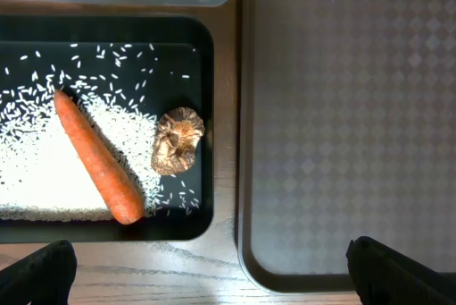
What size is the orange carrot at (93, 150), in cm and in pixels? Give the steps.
Actual span ≈ 13.6 cm
Opposite edges: (57, 90), (135, 221)
Span in pixels = √((135 - 57)² + (221 - 90)²) = 152 px
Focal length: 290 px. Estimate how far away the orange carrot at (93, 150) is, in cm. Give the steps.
Depth = focal length · actual span / span in pixels = 290 · 13.6 / 152 = 25.9 cm
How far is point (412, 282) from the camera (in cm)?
6.6
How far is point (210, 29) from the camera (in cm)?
27.6
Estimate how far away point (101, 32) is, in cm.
26.2
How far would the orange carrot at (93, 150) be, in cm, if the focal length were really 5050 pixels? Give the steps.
Depth = focal length · actual span / span in pixels = 5050 · 13.6 / 152 = 451.8 cm
